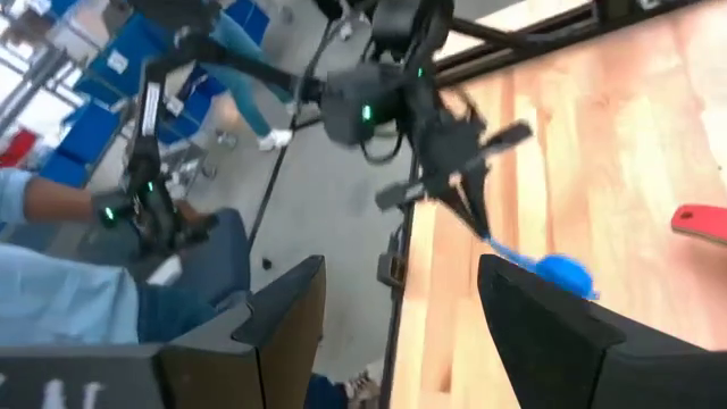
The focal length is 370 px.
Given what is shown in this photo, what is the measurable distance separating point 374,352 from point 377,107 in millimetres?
1380

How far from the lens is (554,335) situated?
0.069 metres

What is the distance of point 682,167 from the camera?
46.8cm

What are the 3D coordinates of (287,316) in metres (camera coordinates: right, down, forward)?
(-0.015, 0.021, 0.070)

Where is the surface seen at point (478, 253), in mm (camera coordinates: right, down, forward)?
(177, 73, 572)

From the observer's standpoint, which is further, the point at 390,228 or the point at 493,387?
the point at 390,228

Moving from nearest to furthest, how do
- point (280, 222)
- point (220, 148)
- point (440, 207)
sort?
point (440, 207) → point (280, 222) → point (220, 148)

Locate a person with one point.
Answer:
[68,297]

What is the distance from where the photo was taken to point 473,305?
1.764 ft

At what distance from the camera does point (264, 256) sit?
2293mm

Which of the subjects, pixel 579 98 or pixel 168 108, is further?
pixel 168 108

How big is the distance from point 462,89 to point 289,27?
139.07 inches

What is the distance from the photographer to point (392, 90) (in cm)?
37.2

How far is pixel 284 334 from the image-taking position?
69 millimetres

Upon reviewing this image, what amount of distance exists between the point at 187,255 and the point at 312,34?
8.161 ft

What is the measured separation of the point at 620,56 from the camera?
1.944 ft

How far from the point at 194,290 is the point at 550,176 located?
1.422 m

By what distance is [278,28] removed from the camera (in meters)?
3.904
